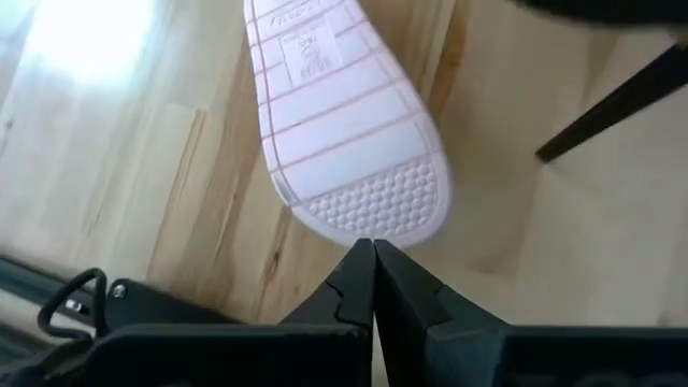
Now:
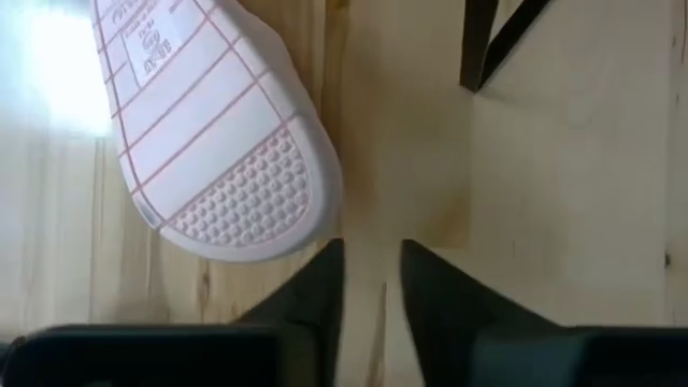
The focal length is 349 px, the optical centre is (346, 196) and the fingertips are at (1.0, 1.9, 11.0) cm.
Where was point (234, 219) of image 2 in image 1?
[365, 214]
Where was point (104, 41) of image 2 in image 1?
[260, 38]
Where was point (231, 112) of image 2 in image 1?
[383, 132]
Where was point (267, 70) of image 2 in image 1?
[423, 111]
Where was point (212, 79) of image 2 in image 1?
[368, 101]
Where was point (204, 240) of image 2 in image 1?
[332, 224]
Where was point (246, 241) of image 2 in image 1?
[370, 234]
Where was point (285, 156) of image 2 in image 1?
[423, 177]
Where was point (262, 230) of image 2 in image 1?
[386, 228]
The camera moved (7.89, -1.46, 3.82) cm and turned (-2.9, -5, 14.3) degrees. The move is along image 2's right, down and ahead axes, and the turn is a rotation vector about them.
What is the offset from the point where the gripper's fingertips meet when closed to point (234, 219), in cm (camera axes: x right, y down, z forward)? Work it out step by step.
Same point in image 1: (365, 214)
Lens distortion: small
Without the rotation = (365, 214) rotated by (2.9, 5, -14.3) degrees = (397, 187)
Shift in x = 397 - 234 = 163 px
Pixels from centre = 397 - 346 = 51 px
Depth = (focal length * move right - pixels from centre * move ahead) / shift = (349 * 7.89 - 51 * 3.82) / 163 = (2753.61 - 194.82) / 163 = 2558.79 / 163 = 15.7 cm
Right of the camera = (x - centre x) * depth / focal length = (234 - 346) * 15.7 / 349 = -5.0 cm
Down from the camera = (y - centre y) * depth / focal length = (219 - 196) * 15.7 / 349 = 1.0 cm
Offset = (right, down, depth) - fingertips = (-5.0, 1.0, 15.7) - (1.0, 1.9, 11.0) = (-6.0, -0.9, 4.7) cm
Would the fingertips close on that exact spot? no
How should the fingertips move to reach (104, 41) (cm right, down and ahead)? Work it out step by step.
Same point in image 1: (260, 38)
Lens distortion: small
Without the rotation = (260, 38) rotated by (2.9, 5, -14.3) degrees = (252, 43)
Shift in x = 252 - 104 = 148 px
Pixels from centre = 252 - 346 = -94 px
Depth = (focal length * move right - pixels from centre * move ahead) / shift = (349 * 7.89 - (-94) * 3.82) / 148 = (2753.61 - (-359.08)) / 148 = 3112.69 / 148 = 21.0 cm
Right of the camera: about -14.8 cm
Down from the camera: about -9.5 cm
Offset = (right, down, depth) - fingertips = (-14.8, -9.5, 21.0) - (1.0, 1.9, 11.0) = (-15.8, -11.4, 10.0) cm
Would the fingertips close on that exact spot? no
